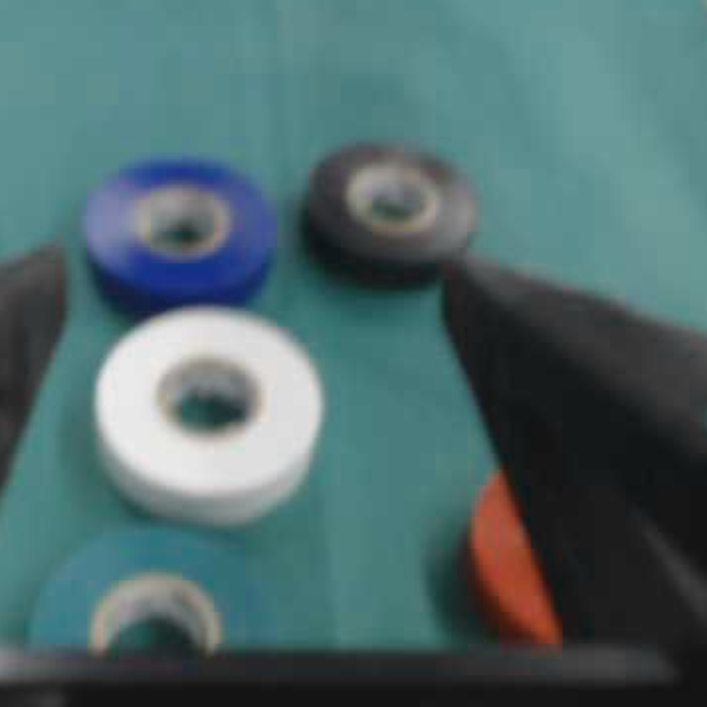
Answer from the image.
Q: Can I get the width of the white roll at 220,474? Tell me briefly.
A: 7 centimeters
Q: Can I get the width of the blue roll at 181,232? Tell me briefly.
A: 7 centimeters
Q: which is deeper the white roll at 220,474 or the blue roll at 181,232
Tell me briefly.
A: The blue roll is further.
